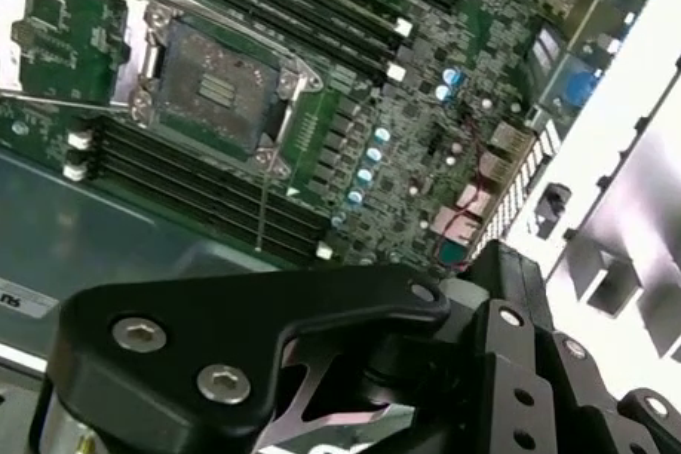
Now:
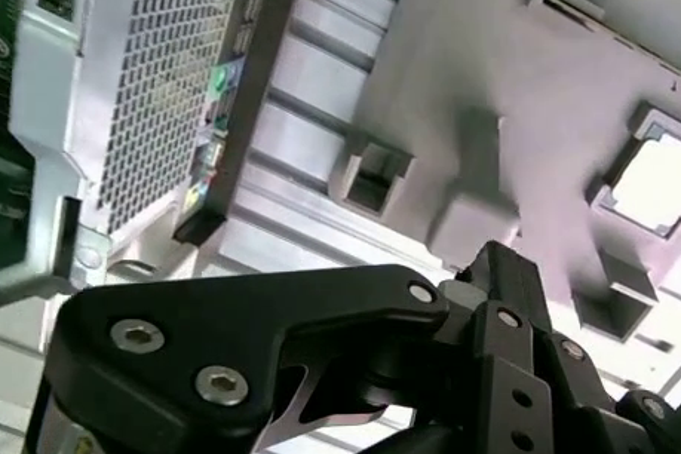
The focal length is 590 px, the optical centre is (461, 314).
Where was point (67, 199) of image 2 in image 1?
hidden
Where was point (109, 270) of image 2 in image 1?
hidden
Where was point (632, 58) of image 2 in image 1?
out of view
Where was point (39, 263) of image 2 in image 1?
hidden
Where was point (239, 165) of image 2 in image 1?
hidden
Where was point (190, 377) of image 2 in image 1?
on the gripper
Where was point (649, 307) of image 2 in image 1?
out of view
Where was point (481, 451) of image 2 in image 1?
on the gripper
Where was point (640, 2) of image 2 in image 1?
out of view
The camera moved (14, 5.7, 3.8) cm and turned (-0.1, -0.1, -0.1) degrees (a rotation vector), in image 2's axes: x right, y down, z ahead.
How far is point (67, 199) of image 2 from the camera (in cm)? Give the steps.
Same point in image 1: hidden, so can't triangulate
Depth ~ 20.9 cm
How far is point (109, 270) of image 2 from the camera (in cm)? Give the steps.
Same point in image 1: hidden, so can't triangulate
Depth ~ 25.9 cm
